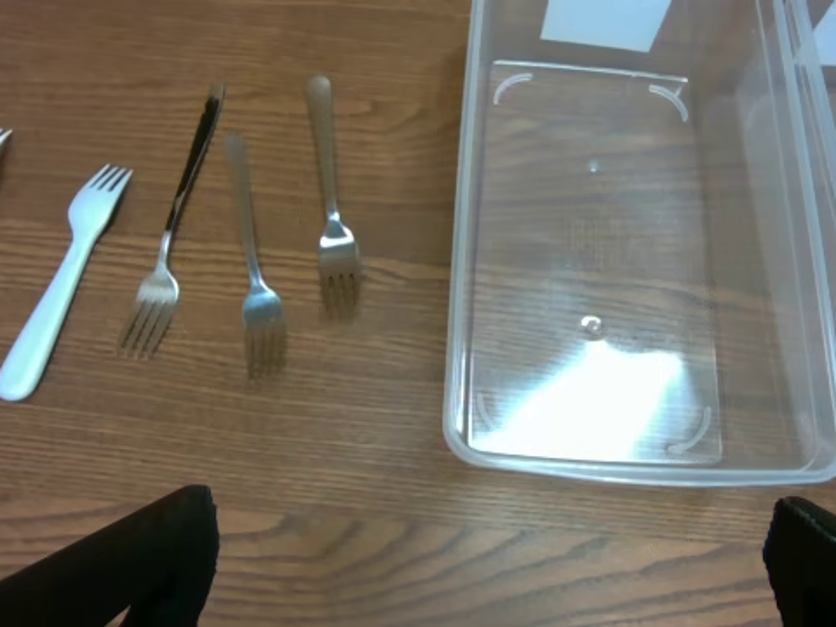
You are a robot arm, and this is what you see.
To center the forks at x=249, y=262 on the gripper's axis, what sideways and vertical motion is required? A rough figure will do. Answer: 6 inches left, then 2 inches down
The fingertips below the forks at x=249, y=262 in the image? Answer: yes
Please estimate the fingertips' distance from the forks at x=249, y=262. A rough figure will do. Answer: 12 inches
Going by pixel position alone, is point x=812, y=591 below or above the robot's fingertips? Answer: below
